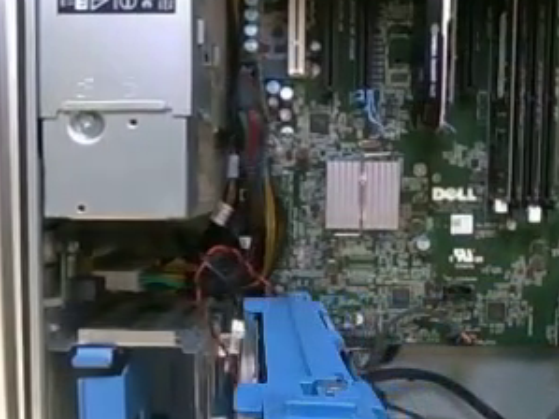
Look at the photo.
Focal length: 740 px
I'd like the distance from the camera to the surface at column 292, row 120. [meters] 0.465 meters
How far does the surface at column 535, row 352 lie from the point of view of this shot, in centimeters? 47.8 centimeters
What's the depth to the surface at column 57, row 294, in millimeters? 341 millimeters
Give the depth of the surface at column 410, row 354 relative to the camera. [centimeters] 47.7 centimeters
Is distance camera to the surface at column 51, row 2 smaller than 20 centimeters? no
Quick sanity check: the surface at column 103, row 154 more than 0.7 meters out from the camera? no
